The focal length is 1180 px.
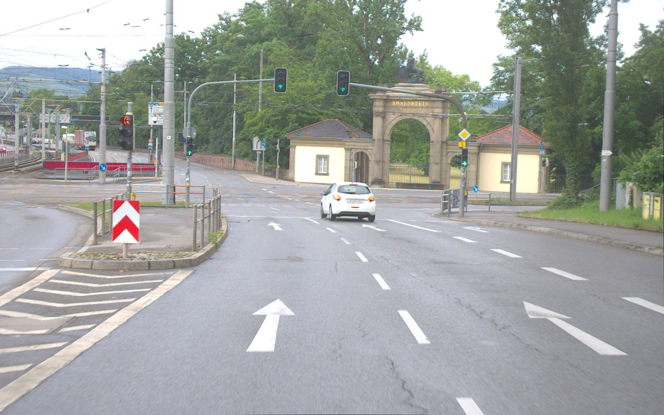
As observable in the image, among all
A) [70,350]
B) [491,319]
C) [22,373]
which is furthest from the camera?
[491,319]

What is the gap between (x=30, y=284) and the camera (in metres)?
18.4

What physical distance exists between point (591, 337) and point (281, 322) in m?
3.41

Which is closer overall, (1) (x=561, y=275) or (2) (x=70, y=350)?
(2) (x=70, y=350)

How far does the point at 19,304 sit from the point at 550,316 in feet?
22.1

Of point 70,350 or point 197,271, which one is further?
point 197,271

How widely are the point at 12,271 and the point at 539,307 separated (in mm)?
9720

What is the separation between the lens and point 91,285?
18.0m

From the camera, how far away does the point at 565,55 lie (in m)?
54.6

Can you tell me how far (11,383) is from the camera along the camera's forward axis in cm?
926

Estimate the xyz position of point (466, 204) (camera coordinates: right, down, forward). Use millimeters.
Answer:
(6821, 58, 59086)

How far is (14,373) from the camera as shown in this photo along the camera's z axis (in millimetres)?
9731

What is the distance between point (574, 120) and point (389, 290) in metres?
40.2

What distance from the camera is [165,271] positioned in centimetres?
2036

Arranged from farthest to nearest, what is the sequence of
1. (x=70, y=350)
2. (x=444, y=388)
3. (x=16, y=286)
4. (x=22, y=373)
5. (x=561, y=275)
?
1. (x=561, y=275)
2. (x=16, y=286)
3. (x=70, y=350)
4. (x=22, y=373)
5. (x=444, y=388)

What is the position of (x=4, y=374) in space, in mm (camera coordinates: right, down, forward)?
(-2661, 1384, 9682)

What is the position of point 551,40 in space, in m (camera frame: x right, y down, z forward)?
(10.30, -7.51, 55.16)

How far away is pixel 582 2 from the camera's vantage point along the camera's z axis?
5583 cm

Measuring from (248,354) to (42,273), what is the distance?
33.1 feet

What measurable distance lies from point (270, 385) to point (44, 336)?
3.78 m

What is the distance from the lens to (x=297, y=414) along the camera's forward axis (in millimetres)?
7997

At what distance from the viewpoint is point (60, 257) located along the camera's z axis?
77.3 ft

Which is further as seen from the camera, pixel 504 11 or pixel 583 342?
pixel 504 11
